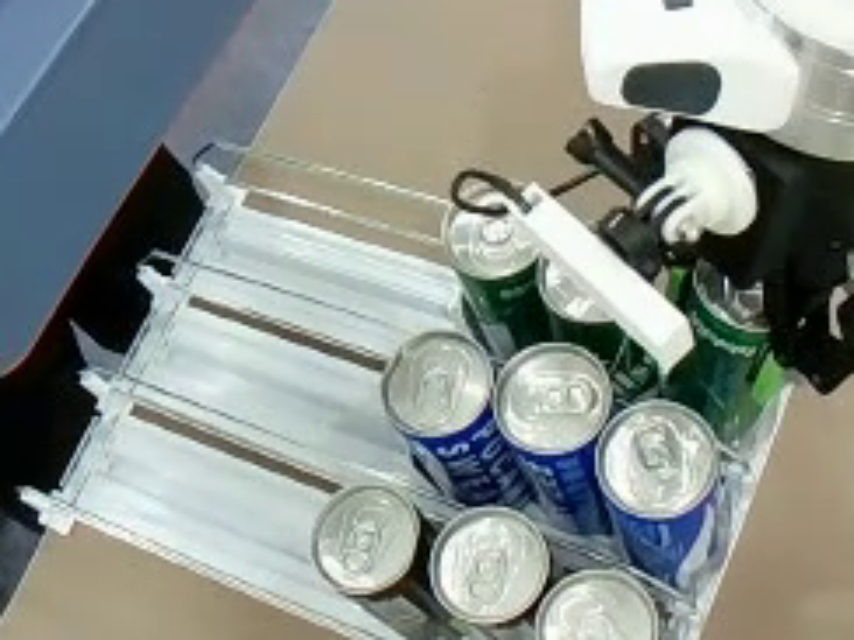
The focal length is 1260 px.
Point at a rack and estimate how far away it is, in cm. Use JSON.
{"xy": [239, 410], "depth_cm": 72.7}
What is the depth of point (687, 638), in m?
0.609
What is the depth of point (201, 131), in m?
2.016
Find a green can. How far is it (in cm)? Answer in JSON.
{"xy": [729, 375], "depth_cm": 55.6}
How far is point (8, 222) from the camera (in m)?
0.500
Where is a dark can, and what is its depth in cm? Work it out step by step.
Location: (551, 400)
Endpoints: (504, 437), (595, 439)
Size in the image = √((595 − 504)² + (439 − 437)²) = 91 px
Actual size ≈ 3.8 cm
Distance from the camera = focal length × actual size ÷ size in the image = 1260 × 3.8 ÷ 91 = 52.6 cm
